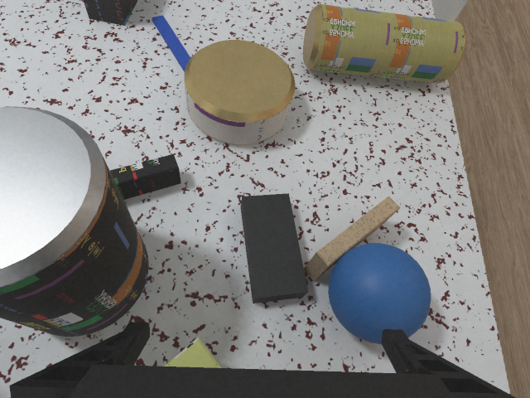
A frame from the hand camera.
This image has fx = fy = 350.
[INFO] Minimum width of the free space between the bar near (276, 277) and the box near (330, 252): 0.4 cm
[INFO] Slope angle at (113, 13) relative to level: 90 deg
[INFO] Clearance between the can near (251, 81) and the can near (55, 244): 9.1 cm
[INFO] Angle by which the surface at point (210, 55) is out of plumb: 90 deg
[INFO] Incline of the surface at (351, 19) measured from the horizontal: 14 deg
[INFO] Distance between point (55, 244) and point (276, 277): 13.0 cm
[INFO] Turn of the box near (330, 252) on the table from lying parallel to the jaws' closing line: 40 deg
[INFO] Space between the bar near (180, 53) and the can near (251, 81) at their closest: 1.1 cm
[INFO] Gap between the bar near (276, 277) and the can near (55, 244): 6.2 cm
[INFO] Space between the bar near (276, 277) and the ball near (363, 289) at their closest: 1.2 cm
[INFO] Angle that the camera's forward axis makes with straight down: 29 deg
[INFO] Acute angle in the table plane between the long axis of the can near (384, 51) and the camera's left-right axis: 1 deg
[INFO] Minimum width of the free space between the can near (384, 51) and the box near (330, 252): 13.4 cm
